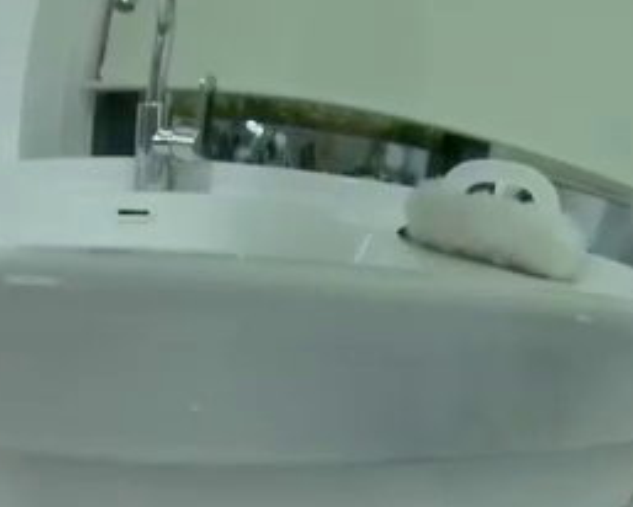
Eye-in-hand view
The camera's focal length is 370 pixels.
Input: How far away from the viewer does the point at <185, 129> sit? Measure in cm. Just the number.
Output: 47.7
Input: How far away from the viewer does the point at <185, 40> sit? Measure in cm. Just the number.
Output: 67.1
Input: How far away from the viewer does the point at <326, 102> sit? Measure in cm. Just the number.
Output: 69.1
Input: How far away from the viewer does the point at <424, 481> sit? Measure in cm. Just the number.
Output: 12.2
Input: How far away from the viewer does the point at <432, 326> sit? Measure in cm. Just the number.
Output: 9.8
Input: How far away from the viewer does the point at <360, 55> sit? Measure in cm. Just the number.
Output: 67.3
